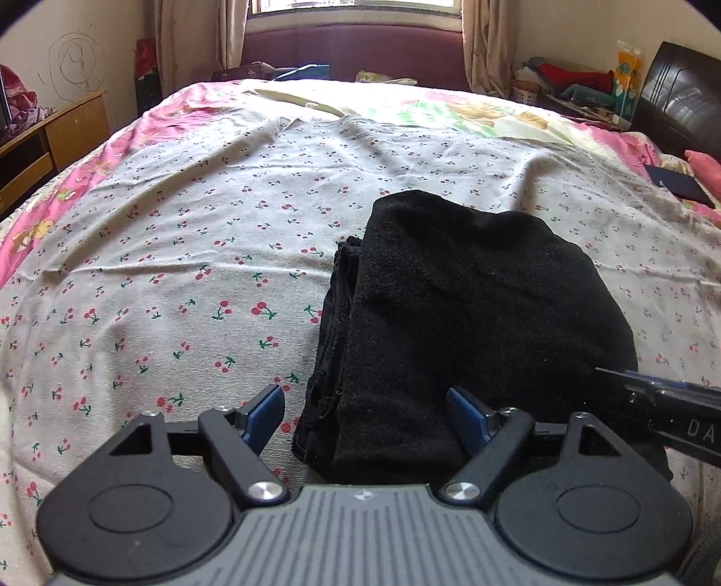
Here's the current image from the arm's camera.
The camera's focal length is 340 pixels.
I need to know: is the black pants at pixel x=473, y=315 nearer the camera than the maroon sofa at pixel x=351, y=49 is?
Yep.
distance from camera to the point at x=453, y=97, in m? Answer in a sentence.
The point at x=453, y=97 lies at roughly 0.816 m from the camera.
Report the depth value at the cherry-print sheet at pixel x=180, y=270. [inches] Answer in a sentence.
The estimated depth of the cherry-print sheet at pixel x=180, y=270 from the camera is 9.5 in.
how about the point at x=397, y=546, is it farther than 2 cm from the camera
Yep.
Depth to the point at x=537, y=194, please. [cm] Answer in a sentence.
From the viewpoint of this photo, the point at x=537, y=194 is 36.8 cm away.
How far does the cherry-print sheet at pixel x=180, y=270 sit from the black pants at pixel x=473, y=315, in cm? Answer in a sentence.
The real-world distance between the black pants at pixel x=473, y=315 and the cherry-print sheet at pixel x=180, y=270 is approximately 22.0 cm.
